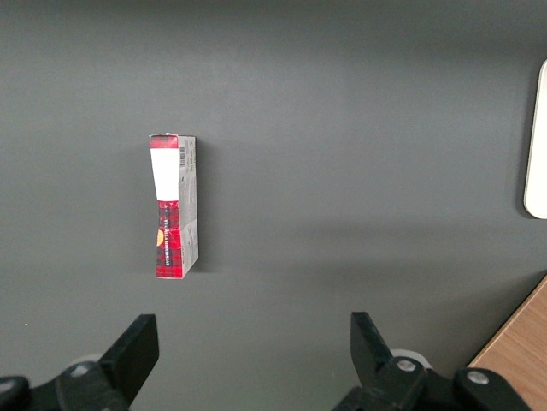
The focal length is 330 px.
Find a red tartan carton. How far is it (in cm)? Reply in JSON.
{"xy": [172, 150], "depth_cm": 42.2}
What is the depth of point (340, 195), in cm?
53.9
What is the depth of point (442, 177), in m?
0.53
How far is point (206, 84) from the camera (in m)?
0.50
